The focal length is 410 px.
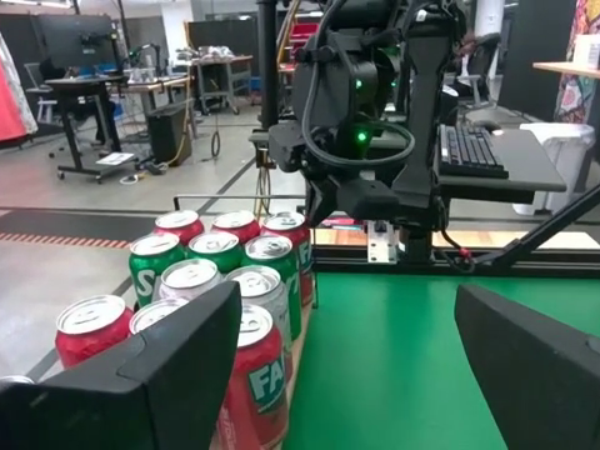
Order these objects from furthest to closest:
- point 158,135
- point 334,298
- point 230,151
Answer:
point 230,151, point 158,135, point 334,298

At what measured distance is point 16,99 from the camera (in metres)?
4.788

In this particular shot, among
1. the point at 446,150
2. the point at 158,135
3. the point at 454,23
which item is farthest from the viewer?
the point at 158,135

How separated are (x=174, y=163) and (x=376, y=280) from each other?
4.004 m

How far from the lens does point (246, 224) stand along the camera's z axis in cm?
51.1

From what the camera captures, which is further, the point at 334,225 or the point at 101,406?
the point at 334,225

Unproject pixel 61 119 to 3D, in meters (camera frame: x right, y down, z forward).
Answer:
(-2.228, -0.989, 3.833)

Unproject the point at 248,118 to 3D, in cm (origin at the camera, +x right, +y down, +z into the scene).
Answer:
(-73.4, -151.9, 579.2)

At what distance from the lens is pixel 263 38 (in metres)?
1.065

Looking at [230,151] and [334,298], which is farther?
[230,151]

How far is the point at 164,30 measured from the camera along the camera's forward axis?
5219mm

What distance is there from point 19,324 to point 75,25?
2662mm

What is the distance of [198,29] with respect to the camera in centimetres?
539.4

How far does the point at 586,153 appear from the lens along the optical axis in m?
2.533

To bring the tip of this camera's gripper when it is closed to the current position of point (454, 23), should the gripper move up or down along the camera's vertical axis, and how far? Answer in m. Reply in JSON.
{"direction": "up", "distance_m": 0.290}

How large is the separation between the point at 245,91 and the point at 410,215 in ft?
18.732

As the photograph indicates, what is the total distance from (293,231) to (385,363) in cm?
20.4

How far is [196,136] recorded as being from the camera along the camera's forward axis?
17.169ft

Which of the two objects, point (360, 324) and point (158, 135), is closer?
point (360, 324)

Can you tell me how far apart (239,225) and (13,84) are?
18.271 feet

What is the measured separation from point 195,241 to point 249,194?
3.010 metres

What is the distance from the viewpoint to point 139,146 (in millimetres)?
4588

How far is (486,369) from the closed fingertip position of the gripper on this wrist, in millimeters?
37

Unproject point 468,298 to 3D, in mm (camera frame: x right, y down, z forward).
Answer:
(41, 18, 98)

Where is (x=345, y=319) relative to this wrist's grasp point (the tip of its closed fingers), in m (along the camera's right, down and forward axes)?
(0.054, 0.119, 0.483)

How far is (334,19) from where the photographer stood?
38.7 centimetres

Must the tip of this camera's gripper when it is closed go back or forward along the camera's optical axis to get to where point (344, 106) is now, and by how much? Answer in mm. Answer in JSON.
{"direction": "forward", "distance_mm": 230}
